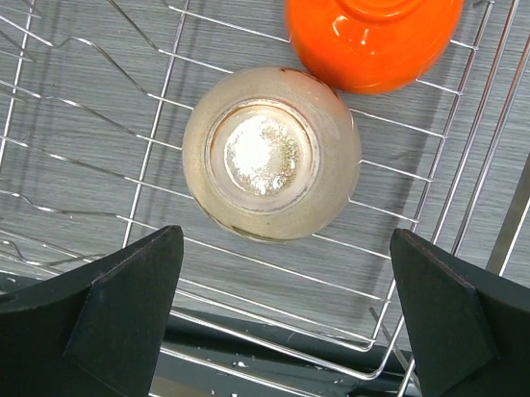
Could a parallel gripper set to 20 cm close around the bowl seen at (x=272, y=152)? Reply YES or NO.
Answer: YES
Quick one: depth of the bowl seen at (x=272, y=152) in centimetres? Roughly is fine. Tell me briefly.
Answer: It's about 19 cm away.
